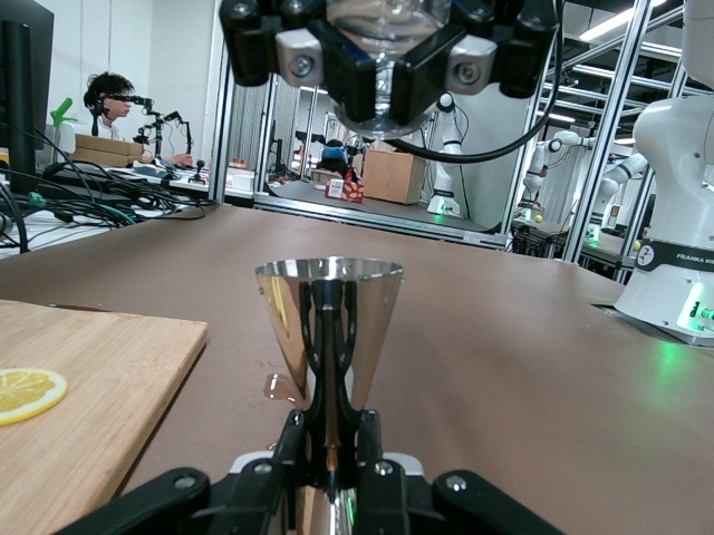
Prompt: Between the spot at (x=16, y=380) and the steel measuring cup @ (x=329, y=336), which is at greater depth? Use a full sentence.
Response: Of the spot at (x=16, y=380) and the steel measuring cup @ (x=329, y=336), the more distant from the viewpoint is the spot at (x=16, y=380).

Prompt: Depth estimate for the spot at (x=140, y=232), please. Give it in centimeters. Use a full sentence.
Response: As far as I can tell, the spot at (x=140, y=232) is 79.8 cm from the camera.

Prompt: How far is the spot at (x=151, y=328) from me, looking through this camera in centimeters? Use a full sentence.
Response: Looking through the camera, the spot at (x=151, y=328) is about 36.8 cm away.

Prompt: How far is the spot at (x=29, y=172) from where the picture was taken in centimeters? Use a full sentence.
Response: As far as I can tell, the spot at (x=29, y=172) is 82.8 cm from the camera.

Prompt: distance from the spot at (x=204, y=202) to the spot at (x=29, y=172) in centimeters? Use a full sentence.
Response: In the real scene, the spot at (x=204, y=202) and the spot at (x=29, y=172) are separated by 55.7 cm, point to point.

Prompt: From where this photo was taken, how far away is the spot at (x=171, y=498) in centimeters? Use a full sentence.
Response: The spot at (x=171, y=498) appears at a camera distance of 10.3 cm.

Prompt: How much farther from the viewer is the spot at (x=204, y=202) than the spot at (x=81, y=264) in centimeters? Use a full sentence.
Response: Compared with the spot at (x=81, y=264), the spot at (x=204, y=202) is farther from the lens by 80.8 cm.

